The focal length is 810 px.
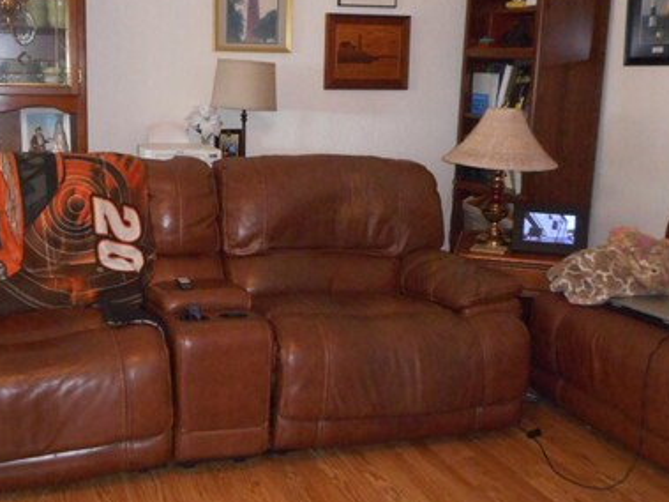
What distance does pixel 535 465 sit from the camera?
276cm

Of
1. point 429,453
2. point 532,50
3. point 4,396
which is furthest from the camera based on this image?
point 532,50

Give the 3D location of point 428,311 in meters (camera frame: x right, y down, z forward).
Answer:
(0.32, 0.21, 2.86)

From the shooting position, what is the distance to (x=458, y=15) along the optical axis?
4609 mm

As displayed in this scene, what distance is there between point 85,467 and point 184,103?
2245 mm

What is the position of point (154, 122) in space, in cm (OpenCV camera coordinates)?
(-92, -66, 409)

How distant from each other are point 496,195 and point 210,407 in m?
1.53

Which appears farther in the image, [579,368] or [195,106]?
[195,106]

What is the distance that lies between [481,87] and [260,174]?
1777 millimetres

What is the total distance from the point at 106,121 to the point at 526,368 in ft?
7.80

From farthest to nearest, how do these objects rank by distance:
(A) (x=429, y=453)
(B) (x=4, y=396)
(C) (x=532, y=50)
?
(C) (x=532, y=50)
(A) (x=429, y=453)
(B) (x=4, y=396)

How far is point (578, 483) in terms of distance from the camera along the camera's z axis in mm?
2650

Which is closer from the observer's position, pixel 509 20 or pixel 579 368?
pixel 579 368

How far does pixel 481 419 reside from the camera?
9.43 ft

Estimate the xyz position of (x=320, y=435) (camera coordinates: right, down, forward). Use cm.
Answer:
(-5, 59, 267)

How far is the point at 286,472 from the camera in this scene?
8.61 ft

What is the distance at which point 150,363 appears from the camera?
2412 millimetres

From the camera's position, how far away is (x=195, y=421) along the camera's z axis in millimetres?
2518

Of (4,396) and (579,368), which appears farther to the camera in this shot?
(579,368)

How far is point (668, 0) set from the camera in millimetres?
3625

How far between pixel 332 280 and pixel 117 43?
1.77m

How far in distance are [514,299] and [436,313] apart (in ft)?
1.00

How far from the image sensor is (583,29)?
3.91 m
